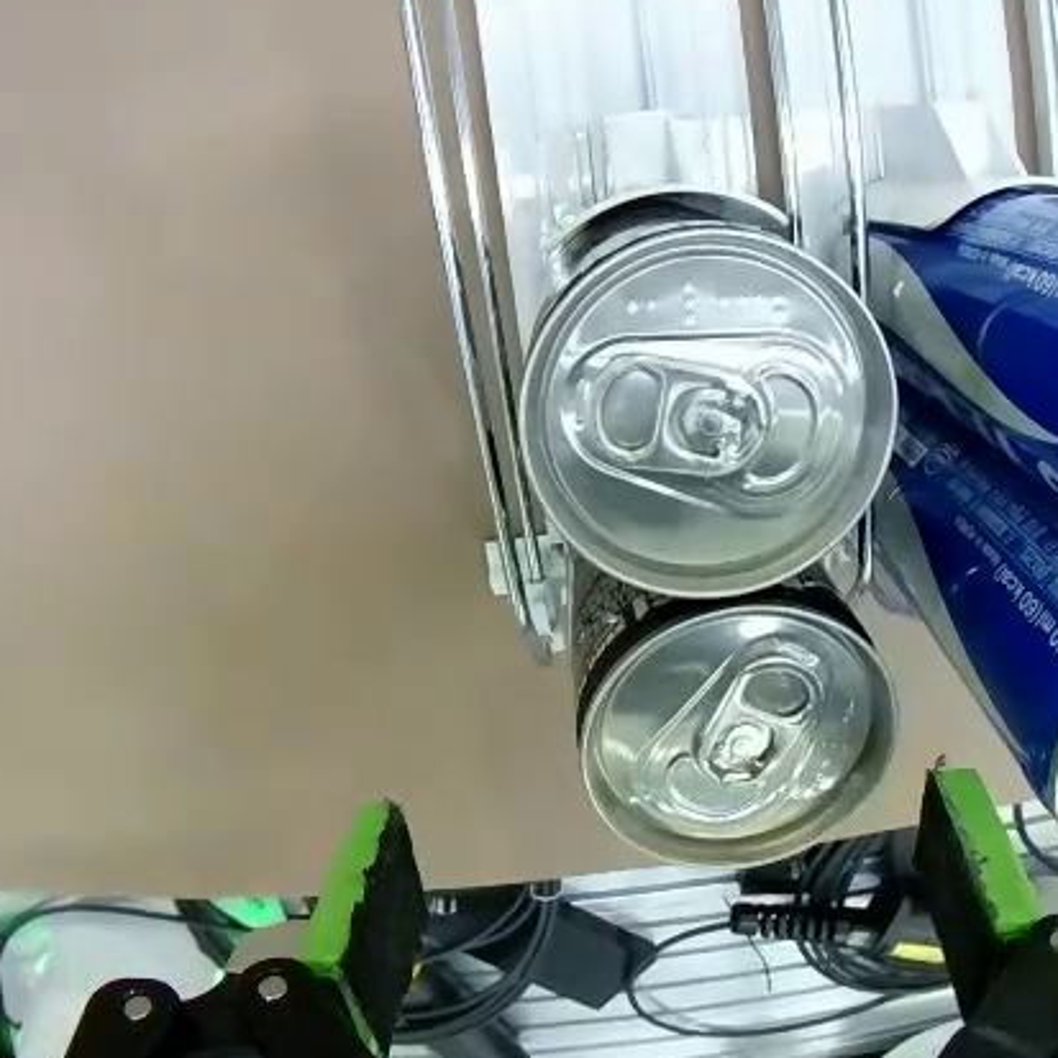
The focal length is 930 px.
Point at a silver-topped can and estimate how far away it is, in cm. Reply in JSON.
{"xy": [708, 377], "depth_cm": 12.1}
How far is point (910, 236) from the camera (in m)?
0.178
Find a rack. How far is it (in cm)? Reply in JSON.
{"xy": [821, 70], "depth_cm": 20.7}
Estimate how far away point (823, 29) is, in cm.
20.3
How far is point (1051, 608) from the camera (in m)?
0.139
